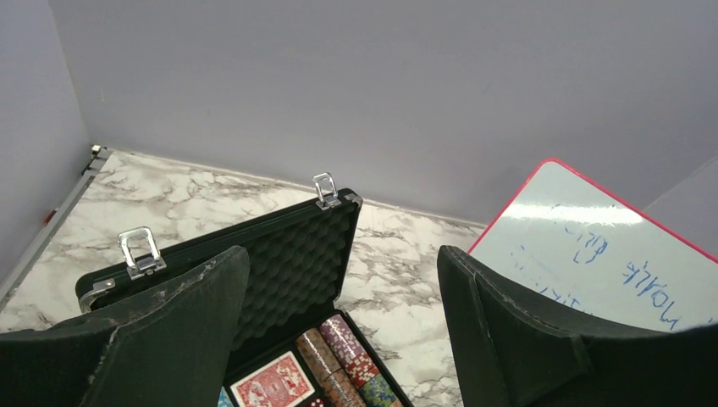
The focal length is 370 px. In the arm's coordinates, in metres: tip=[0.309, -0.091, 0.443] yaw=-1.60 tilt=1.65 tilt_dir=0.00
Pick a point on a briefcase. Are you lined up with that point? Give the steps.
Briefcase: pixel (305, 362)
Going straight down, the gripper lands: below the image
Gap right in the image: about 0.063 m
Gap up in the image: about 0.116 m
Image right, in the arm's axes = (cos(yaw), sin(yaw)) = (cos(-1.60), sin(-1.60)) = (-0.029, -1.000)
Image up, in the arm's axes = (-sin(yaw), cos(yaw)) = (1.000, -0.029)
Move = gap right * image right + gap up * image up = 0.063 * (-0.029, -1.000) + 0.116 * (1.000, -0.029) = (0.114, -0.066) m
New position = tip + move = (0.309, -0.091) + (0.114, -0.066) = (0.423, -0.157) m
Length of the move = sqrt(0.114^2 + (-0.066)^2) = 0.132 m
Lined up (within 0.02 m)? 0.132 >= 0.02, so no
